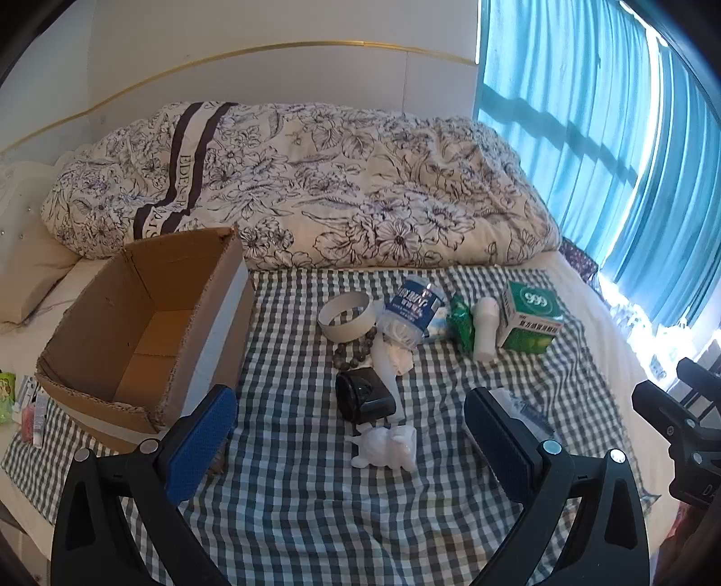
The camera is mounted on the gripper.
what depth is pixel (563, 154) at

41.2 in

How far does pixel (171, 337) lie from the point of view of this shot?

15.0 in

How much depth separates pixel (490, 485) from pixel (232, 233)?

4.1 in

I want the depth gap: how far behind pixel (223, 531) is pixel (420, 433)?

4.0 in

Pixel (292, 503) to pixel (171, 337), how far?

12.4 in

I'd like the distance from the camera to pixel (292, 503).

9.0 in

